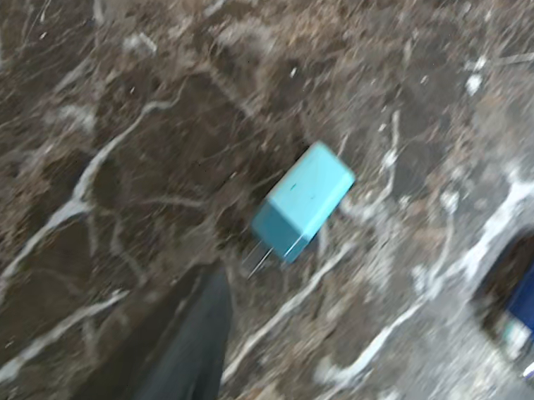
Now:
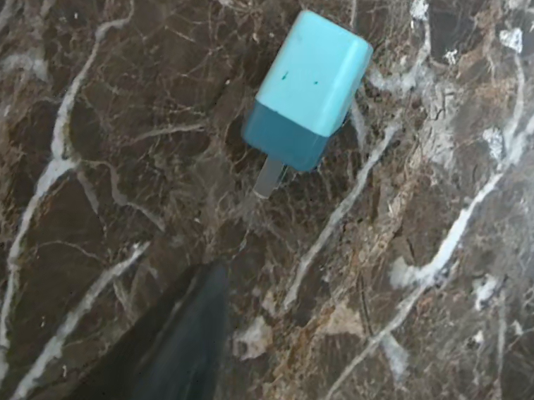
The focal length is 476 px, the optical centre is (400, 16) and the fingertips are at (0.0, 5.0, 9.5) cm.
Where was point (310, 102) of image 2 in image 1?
[305, 211]
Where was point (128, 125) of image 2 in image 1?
[144, 187]
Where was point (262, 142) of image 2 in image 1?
[263, 231]
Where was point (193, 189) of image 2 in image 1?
[178, 255]
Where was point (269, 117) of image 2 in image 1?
[272, 214]
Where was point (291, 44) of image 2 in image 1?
[304, 162]
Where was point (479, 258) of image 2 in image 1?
[388, 372]
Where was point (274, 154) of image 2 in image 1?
[269, 242]
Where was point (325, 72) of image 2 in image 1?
[321, 190]
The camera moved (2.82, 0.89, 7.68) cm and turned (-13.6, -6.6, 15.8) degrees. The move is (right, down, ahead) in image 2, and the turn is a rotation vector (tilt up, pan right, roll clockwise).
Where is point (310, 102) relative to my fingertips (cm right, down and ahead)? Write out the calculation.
Same point in image 1: (305, 211)
Lens distortion: small
With the camera's turn undone = (305, 211) rotated by (13.6, 6.6, -15.8) degrees = (402, 98)
Parallax in x = 402 - 310 = 92 px
Pixels from centre = 402 - 400 = 2 px
Depth = (focal length × move right - pixels from centre × move ahead) / parallax = (476 × 2.82 - 2 × 7.68) / 92 = (1342.32 - 15.36) / 92 = 1326.96 / 92 = 14.4 cm
Right of the camera ≈ -2.7 cm
Down from the camera ≈ 2.4 cm
From the fingertips = (right, down, depth) - fingertips = (-2.7, 2.4, 14.4) - (0.0, 5.0, 9.5) = (-2.7, -2.6, 4.9) cm
Between the fingers? no
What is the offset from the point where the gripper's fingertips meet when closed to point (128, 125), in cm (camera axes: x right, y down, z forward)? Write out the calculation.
Same point in image 1: (144, 187)
Lens distortion: small
With the camera's turn undone = (144, 187) rotated by (13.6, 6.6, -15.8) degrees = (259, 112)
Parallax in x = 259 - 128 = 131 px
Pixels from centre = 259 - 400 = -141 px
Depth = (focal length × move right - pixels from centre × move ahead) / parallax = (476 × 2.82 - (-141) × 7.68) / 131 = (1342.32 - (-1082.88)) / 131 = 2425.2 / 131 = 18.5 cm
Right of the camera ≈ -10.6 cm
Down from the camera ≈ 3.9 cm
From the fingertips = (right, down, depth) - fingertips = (-10.6, 3.9, 18.5) - (0.0, 5.0, 9.5) = (-10.6, -1.1, 9.0) cm
Between the fingers? no
